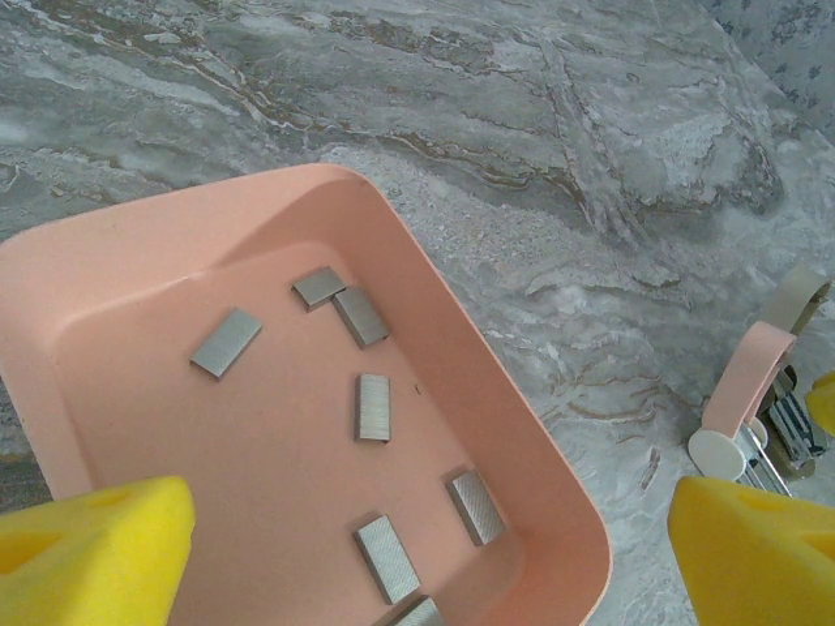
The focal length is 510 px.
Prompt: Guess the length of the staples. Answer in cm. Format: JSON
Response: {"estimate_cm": 2.6}

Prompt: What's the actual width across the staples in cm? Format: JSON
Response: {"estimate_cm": 1.3}

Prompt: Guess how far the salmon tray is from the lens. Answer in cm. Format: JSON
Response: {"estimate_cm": 18.3}

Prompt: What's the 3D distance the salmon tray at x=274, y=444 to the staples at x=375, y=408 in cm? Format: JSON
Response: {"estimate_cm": 3.9}

